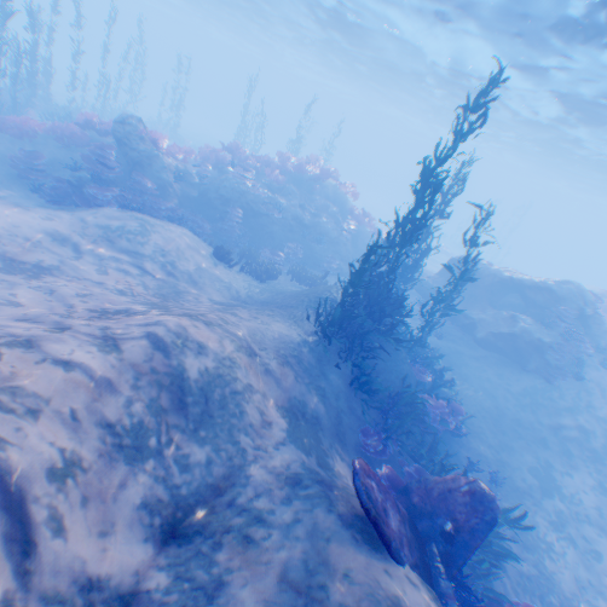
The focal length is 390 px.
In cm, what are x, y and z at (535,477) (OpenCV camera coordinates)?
(766, 581, 1349)

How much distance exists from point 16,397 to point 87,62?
92194 millimetres

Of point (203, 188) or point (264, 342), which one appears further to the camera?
point (203, 188)

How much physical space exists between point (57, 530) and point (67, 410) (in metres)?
1.24

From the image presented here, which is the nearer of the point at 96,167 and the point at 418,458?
the point at 418,458

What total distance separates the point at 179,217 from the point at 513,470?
597 inches

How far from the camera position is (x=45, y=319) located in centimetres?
612

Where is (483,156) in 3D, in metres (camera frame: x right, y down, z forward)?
(30.75, -25.35, 70.25)

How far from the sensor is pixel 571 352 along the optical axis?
1676 centimetres

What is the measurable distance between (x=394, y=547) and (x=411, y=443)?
5.81 m

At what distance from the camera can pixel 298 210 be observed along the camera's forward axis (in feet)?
67.7

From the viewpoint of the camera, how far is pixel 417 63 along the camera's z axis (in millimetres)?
28862

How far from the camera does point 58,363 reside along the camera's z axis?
4592mm

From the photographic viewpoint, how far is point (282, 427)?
266 inches

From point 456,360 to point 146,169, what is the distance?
15.5 metres

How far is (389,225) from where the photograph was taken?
46.0 meters

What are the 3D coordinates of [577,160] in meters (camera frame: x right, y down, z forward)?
(25.19, -13.23, 38.32)

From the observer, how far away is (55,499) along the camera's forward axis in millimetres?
3734

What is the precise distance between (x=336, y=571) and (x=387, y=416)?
5915mm

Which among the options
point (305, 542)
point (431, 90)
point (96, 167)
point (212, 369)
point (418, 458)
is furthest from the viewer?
point (431, 90)

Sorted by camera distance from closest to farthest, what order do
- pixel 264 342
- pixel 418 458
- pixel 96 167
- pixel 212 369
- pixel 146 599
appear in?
pixel 146 599, pixel 212 369, pixel 264 342, pixel 418 458, pixel 96 167

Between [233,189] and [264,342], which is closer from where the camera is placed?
[264,342]

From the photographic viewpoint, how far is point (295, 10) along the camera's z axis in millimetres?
28749
